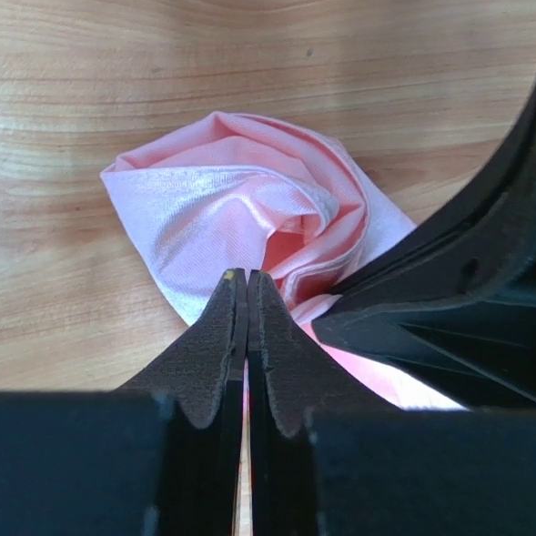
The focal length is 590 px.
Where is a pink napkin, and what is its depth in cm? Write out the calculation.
Location: (244, 193)
Endpoints: (171, 133), (329, 305)
Size in the image = sqrt((329 - 171)^2 + (305 - 133)^2) = 234 px
Real size ≈ 7.2 cm
Depth = focal length * real size / size in the image = 590 * 7.2 / 234 = 18.2 cm
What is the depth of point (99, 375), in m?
0.202
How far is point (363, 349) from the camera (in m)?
0.182
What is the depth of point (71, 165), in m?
0.185
